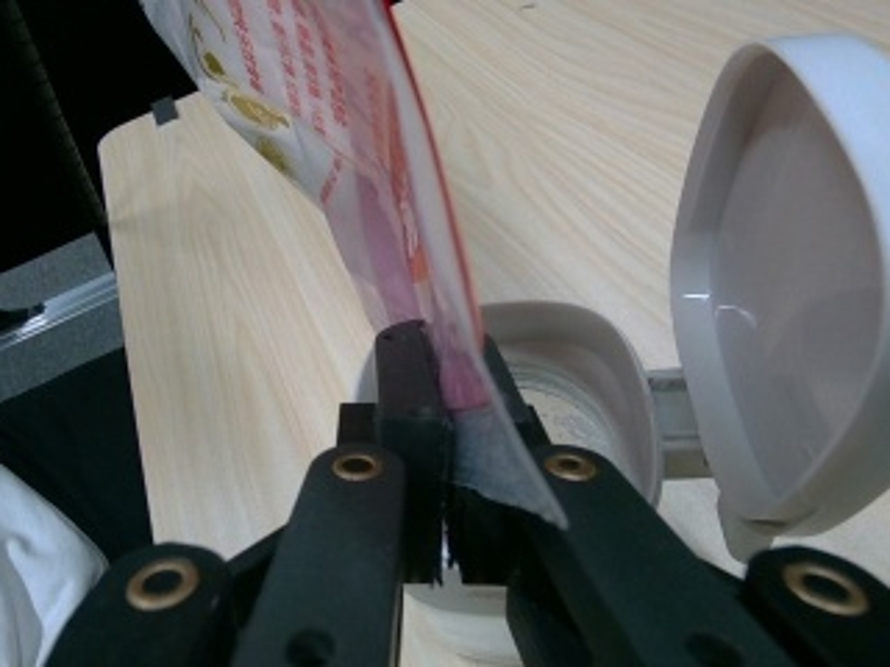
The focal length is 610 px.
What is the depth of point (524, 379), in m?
0.183
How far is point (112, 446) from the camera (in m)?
0.408
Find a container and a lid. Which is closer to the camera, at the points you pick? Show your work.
Container: pixel (577, 382), depth: about 17.4 cm
Lid: pixel (810, 279), depth: about 10.0 cm
Comparison: 10.0 < 17.4
Answer: lid
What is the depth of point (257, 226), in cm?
39.5
